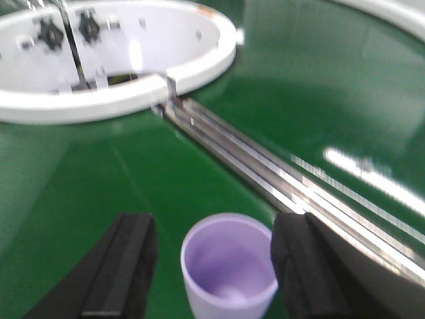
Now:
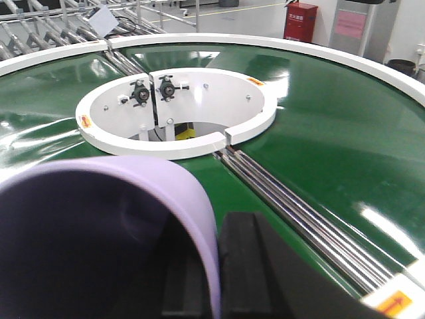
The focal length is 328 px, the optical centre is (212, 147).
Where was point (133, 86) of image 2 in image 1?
[37, 25]
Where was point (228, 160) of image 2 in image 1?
[174, 116]
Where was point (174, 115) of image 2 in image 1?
[105, 63]
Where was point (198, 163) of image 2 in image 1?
[132, 123]
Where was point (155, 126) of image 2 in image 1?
[80, 80]
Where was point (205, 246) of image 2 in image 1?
moved
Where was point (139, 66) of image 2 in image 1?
[51, 1]
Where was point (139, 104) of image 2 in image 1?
[51, 49]
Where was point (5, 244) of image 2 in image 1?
out of view
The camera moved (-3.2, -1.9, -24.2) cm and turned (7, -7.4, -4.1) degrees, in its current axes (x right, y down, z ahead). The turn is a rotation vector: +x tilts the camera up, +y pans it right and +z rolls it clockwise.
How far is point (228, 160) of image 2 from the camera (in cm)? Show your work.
Same point in image 1: (174, 116)
Lens distortion: small
With the camera's turn undone = (174, 116) rotated by (-7, 7.4, 4.1) degrees = (217, 155)
Shift in x = 217 - 228 = -11 px
Pixels from centre = 217 - 212 = 5 px
Depth = (focal length * move right - pixels from centre * move ahead) / shift = (328 * (-3.2) - 5 * (-24.2)) / (-11) = (-1049.6 - (-121)) / (-11) = -928.6 / (-11) = 84.4 cm
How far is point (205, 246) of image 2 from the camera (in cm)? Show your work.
Same point in image 1: it moved, so can't triangulate
Estimated depth: about 9.0 cm
